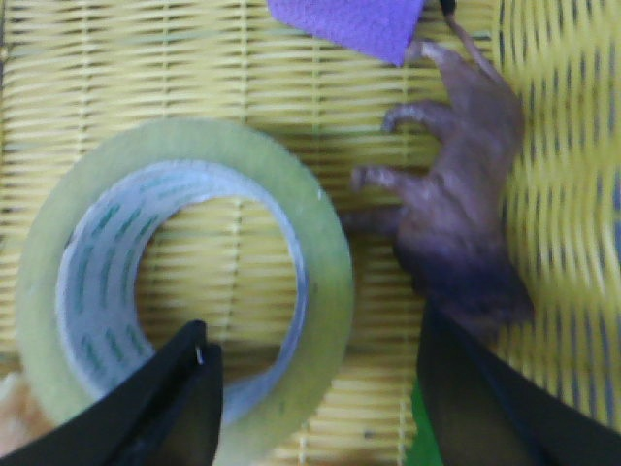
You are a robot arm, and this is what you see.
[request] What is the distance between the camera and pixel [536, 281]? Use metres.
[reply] Around 0.179m.
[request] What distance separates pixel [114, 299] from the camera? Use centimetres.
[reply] Maybe 18.5cm.
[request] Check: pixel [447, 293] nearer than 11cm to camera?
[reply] no
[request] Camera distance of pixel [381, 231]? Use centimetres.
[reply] Approximately 19.6cm.
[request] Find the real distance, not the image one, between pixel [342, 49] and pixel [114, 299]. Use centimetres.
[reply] Looks like 14.3cm.
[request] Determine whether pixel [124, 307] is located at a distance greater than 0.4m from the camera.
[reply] no
